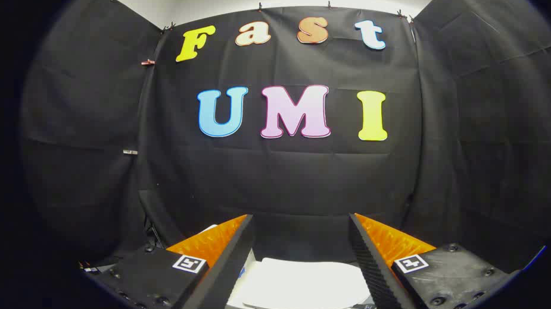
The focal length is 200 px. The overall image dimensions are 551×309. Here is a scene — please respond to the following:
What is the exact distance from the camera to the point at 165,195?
3.699ft

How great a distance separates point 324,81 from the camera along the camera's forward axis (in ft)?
3.079

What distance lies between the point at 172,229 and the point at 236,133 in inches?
36.01

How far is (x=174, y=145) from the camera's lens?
108.3 centimetres

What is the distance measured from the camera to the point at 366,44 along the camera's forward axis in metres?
0.905

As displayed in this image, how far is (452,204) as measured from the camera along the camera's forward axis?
640 millimetres

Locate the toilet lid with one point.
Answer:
(302, 286)

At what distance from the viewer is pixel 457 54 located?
528mm

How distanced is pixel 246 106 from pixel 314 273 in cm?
94.0

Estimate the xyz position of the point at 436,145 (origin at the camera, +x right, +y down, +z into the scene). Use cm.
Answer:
(83.8, -3.3, 77.3)

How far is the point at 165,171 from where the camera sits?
110.8 centimetres

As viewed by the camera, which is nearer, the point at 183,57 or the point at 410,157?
the point at 410,157

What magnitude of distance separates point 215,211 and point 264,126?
61.8cm

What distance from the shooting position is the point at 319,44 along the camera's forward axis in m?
0.951

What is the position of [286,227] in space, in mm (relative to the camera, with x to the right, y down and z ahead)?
(47, 444, 960)

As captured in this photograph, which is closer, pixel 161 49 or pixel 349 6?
pixel 349 6

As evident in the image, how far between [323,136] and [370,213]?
0.529 m

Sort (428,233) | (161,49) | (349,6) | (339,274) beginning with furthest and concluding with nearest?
(161,49)
(349,6)
(428,233)
(339,274)
